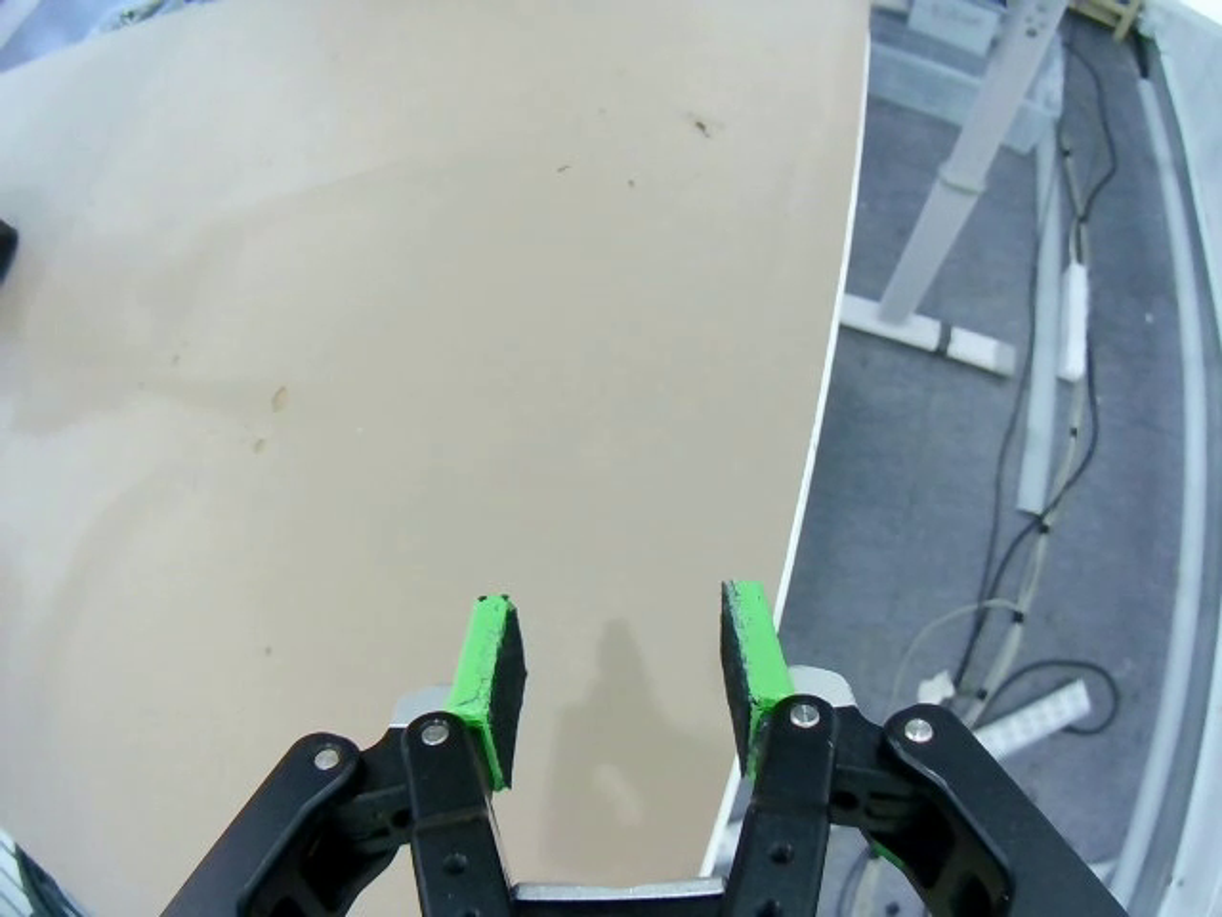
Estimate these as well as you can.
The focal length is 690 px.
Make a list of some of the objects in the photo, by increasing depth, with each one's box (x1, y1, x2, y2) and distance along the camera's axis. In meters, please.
black object: [164, 695, 1125, 917], 0.090 m
white metal table leg: [878, 0, 1065, 325], 0.490 m
white power strip: [976, 678, 1092, 760], 0.954 m
white cable: [962, 380, 1086, 728], 1.001 m
white power strip: [1058, 262, 1088, 382], 1.104 m
white cable: [1058, 136, 1088, 264], 1.182 m

